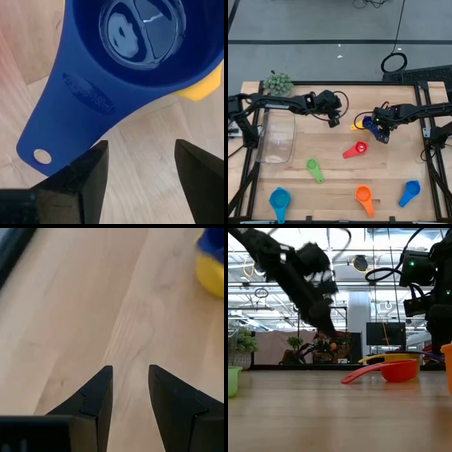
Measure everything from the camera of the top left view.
Query: When you look at this picture and think about how far things are from the camera, which would you say is nearer, the point at (8, 99) or the blue cup near (139, 37)? Tell me briefly.
Result: It looks like the blue cup near (139, 37) is nearer.
Query: depth from camera for the point at (133, 9)
Tell me briefly.
Result: Looks like 10.6 cm.
Query: How much farther from the camera is the point at (93, 110) than the point at (218, 209)? Tell me briefly.
Result: About 2.2 cm.
Query: The point at (173, 50) closer than the point at (157, 108)? Return a boolean.
Result: True
Query: How far from the camera would you say the point at (114, 74) is? Tell me briefly.
Result: Looks like 8.0 cm.
Query: distance the blue cup near (139, 37) and the point at (93, 110)
Tell me briefly.
Result: Somewhere around 5.0 cm.
